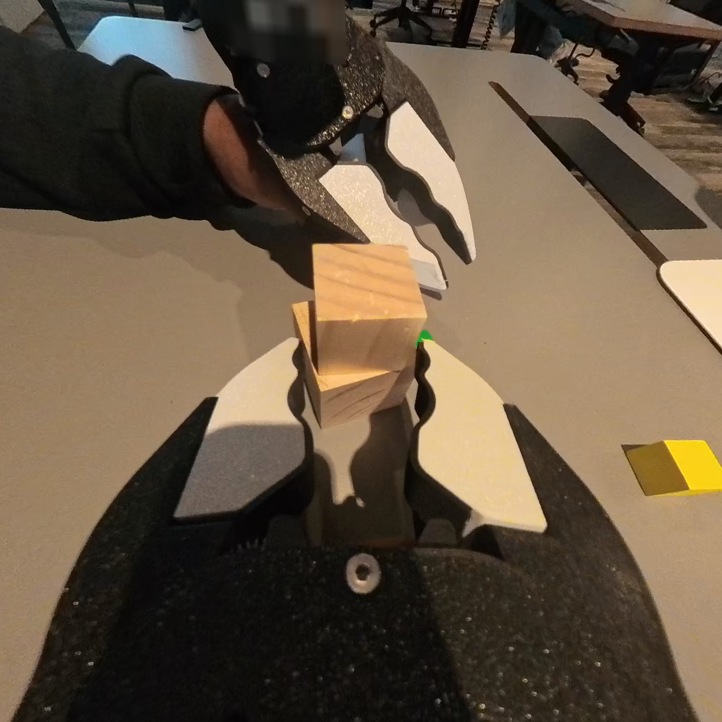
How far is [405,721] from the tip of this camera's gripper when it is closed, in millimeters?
120

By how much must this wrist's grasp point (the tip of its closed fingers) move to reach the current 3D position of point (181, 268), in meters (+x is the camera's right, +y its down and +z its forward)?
(-0.131, -0.057, 0.079)

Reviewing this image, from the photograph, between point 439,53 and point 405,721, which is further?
point 439,53

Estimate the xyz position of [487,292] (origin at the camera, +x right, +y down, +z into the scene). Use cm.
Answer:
(10.2, -5.5, 24.3)

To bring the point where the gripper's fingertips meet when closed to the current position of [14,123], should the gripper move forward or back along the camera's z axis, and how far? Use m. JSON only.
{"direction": "forward", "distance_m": 0.054}

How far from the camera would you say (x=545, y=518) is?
6.0 cm

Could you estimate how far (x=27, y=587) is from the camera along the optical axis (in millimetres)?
125

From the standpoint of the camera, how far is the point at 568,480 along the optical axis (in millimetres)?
68

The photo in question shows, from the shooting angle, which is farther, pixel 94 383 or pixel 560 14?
pixel 560 14

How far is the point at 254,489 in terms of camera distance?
6.5 cm

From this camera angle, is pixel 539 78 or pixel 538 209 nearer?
pixel 538 209

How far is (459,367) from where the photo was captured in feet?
0.34

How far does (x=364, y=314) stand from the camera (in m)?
0.10

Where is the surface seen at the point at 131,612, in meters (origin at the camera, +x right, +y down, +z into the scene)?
(-0.036, 0.039, 0.047)

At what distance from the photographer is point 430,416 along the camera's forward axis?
0.275 feet

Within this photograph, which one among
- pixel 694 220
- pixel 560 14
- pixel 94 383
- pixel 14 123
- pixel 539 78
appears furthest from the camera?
pixel 560 14

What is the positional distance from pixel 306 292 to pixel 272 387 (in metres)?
0.14

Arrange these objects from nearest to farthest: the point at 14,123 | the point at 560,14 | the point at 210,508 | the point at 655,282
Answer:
the point at 210,508 → the point at 14,123 → the point at 655,282 → the point at 560,14

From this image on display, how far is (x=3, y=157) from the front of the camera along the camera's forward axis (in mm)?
206

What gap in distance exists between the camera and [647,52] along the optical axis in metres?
1.69

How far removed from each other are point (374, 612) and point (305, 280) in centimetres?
21.4

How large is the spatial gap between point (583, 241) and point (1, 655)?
454mm

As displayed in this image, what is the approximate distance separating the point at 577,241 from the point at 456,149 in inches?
7.17

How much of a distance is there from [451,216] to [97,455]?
0.23 meters

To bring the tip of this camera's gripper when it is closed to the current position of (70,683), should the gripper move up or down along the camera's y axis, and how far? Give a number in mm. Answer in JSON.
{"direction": "down", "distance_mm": 53}

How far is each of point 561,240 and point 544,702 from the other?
343 millimetres

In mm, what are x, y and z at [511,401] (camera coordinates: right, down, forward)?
(97, 26, 194)
